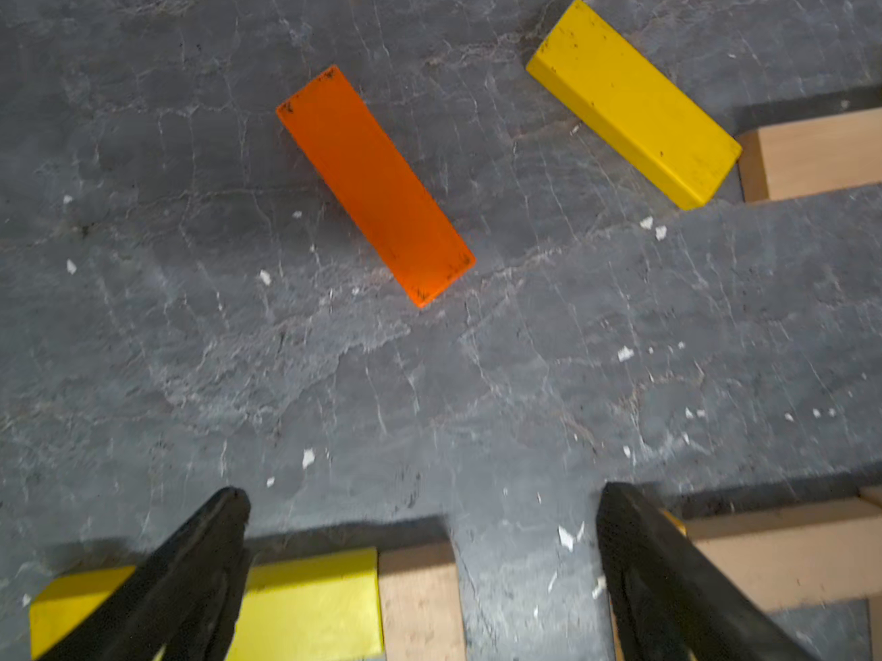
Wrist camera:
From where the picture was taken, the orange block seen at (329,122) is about 6.6 in away.
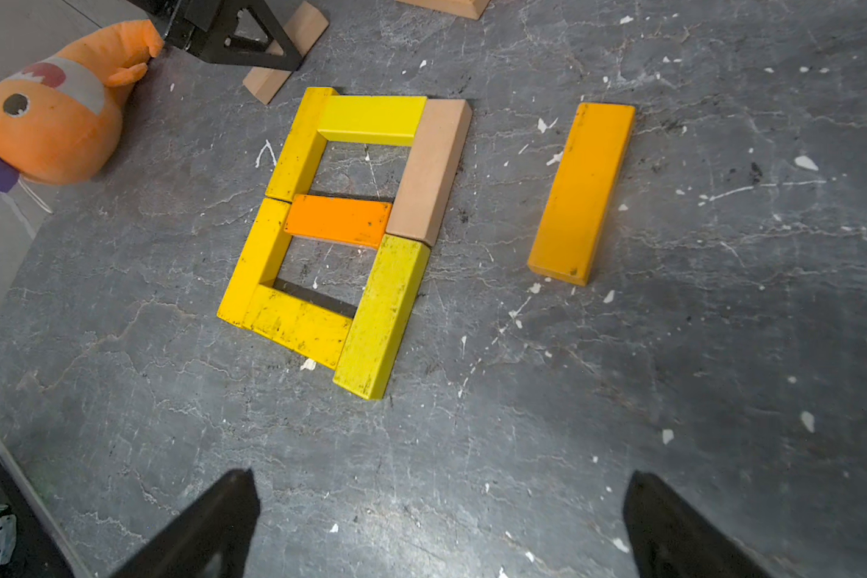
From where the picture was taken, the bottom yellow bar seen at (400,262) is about 9.7 in away.
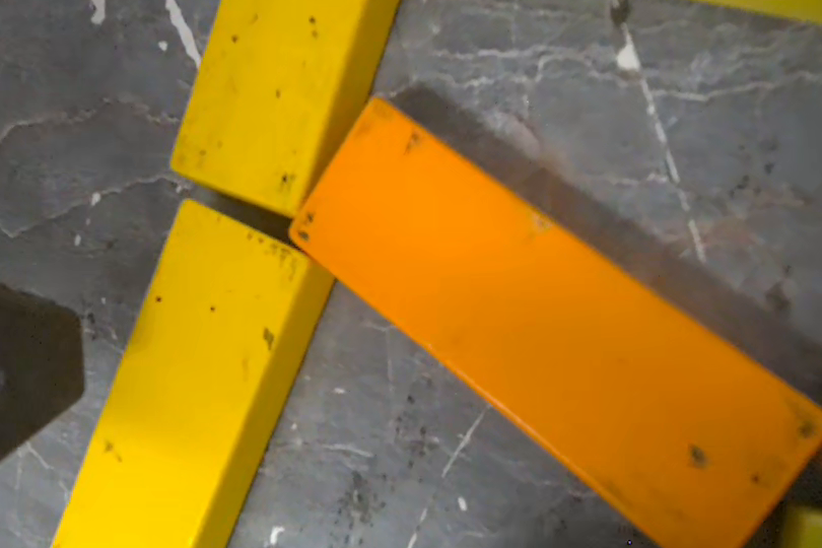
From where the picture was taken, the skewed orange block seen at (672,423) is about 4.0 in away.
